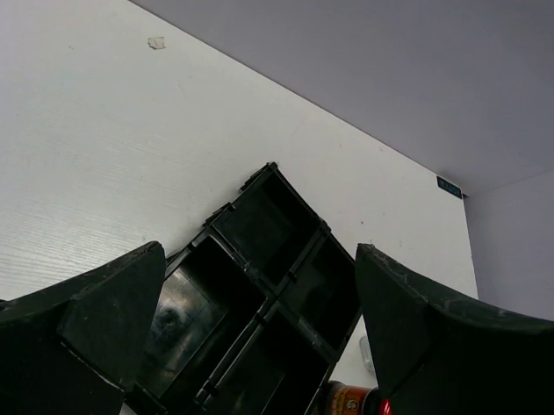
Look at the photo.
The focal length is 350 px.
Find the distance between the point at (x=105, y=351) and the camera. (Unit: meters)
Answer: 0.10
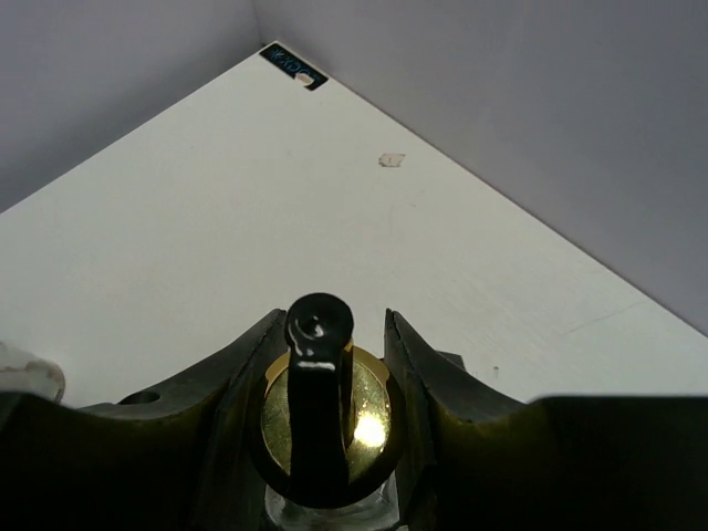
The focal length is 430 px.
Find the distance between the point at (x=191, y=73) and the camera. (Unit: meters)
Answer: 0.60
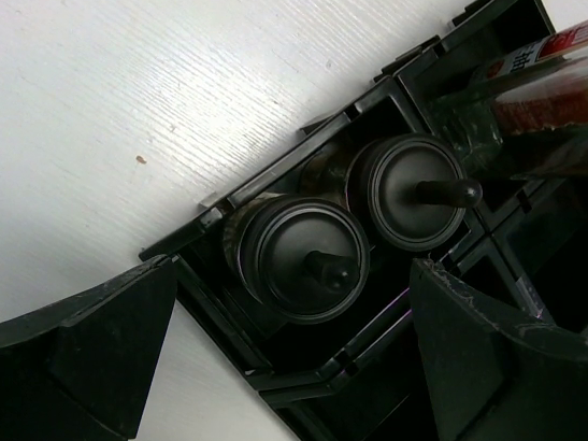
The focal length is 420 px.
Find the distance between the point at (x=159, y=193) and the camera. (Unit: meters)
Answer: 0.28
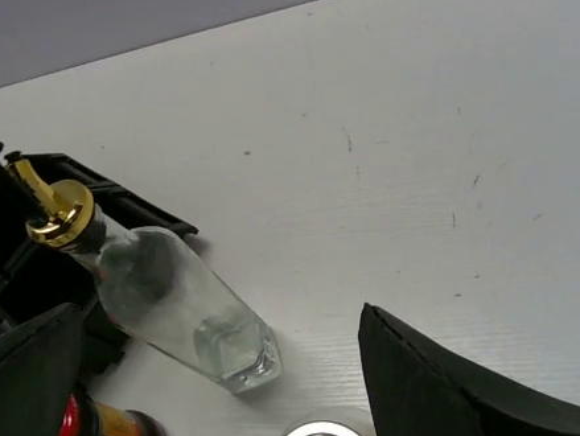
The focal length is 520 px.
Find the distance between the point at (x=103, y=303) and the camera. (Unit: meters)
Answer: 0.29
